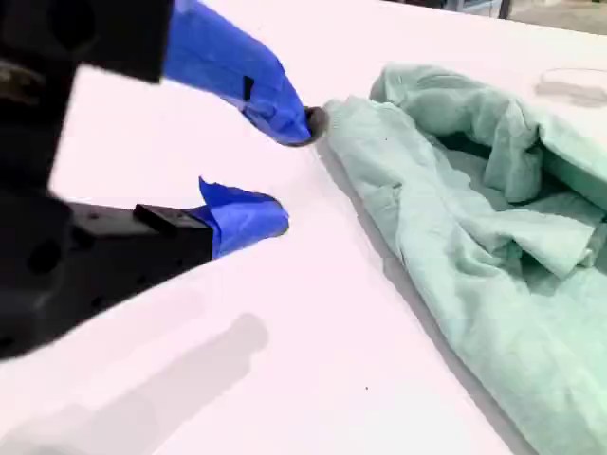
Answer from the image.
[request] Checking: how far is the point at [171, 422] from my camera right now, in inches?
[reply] 4.1
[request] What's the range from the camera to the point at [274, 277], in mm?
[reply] 144
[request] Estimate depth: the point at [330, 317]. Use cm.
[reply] 13.0
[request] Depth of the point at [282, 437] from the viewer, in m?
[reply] 0.100
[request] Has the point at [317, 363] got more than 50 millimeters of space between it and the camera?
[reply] Yep
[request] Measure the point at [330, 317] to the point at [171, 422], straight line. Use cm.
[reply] 5.2
